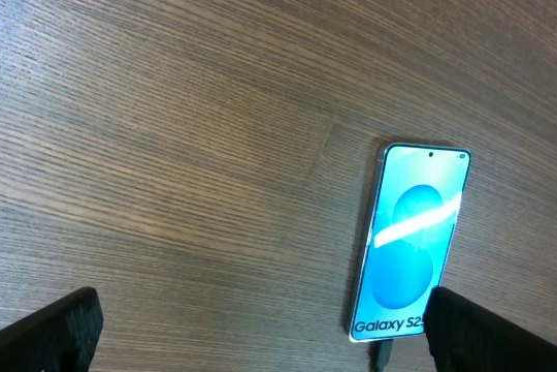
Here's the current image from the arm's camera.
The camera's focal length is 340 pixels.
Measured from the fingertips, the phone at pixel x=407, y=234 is 16.9 centimetres away.
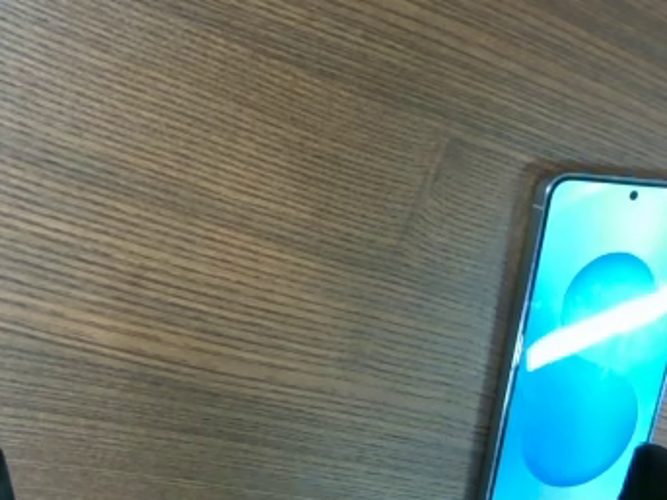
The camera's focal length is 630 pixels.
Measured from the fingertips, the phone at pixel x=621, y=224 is 17.1 centimetres away.
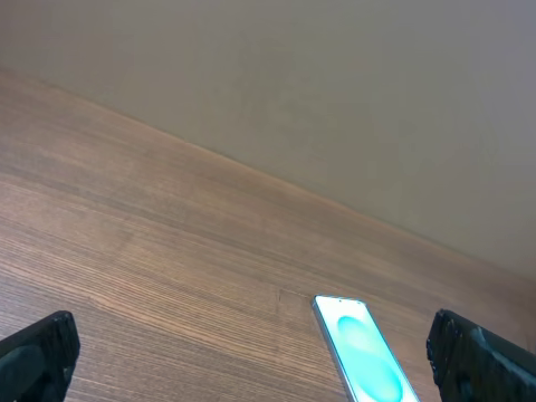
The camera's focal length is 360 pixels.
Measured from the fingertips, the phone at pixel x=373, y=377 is 28.9 centimetres away.
